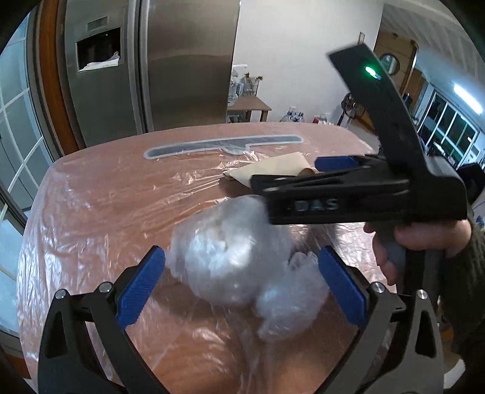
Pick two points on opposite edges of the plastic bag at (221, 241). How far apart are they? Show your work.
Actual size ≈ 6.2 cm
Opposite edges: (196, 214), (262, 286)
Apparent size = √((262 - 196)² + (286 - 214)²) = 98 px
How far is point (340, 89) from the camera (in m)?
1.798
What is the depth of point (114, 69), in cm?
55.4
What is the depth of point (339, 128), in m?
0.406
